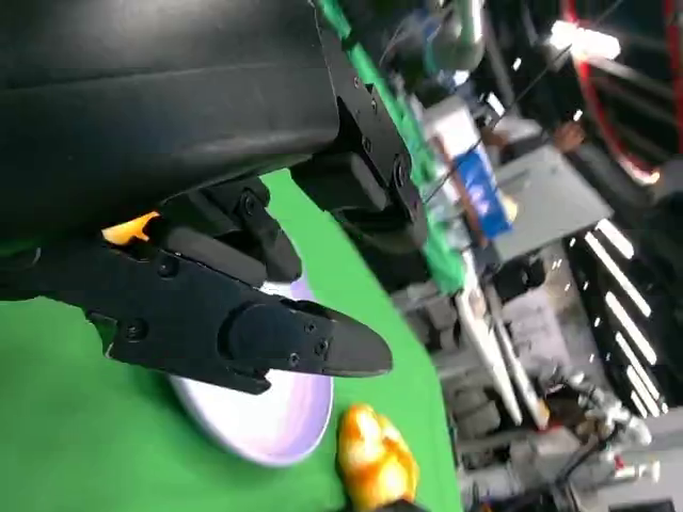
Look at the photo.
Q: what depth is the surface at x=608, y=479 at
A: ~220cm.
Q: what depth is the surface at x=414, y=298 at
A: ~115cm.
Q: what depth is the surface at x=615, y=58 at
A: ~464cm.
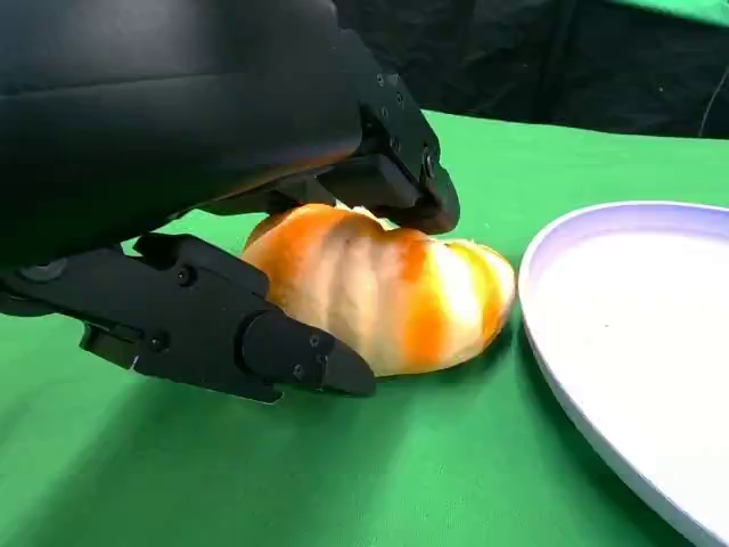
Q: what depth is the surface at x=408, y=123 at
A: ~12cm.
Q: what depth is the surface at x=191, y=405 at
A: ~15cm.
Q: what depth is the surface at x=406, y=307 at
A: ~14cm.
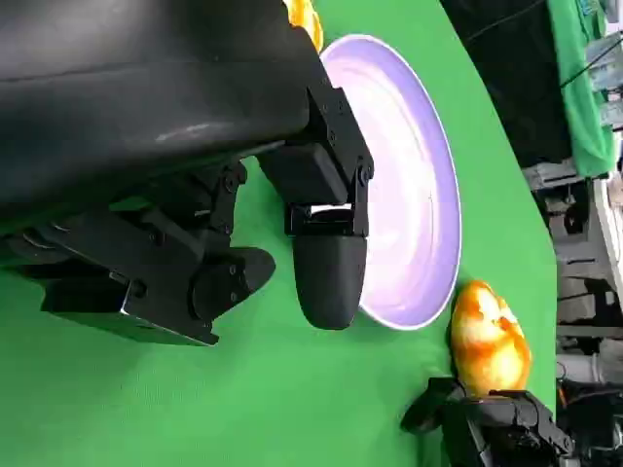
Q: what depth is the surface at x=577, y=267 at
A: ~329cm.
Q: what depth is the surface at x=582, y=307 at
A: ~320cm.
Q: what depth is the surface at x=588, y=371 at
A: ~219cm.
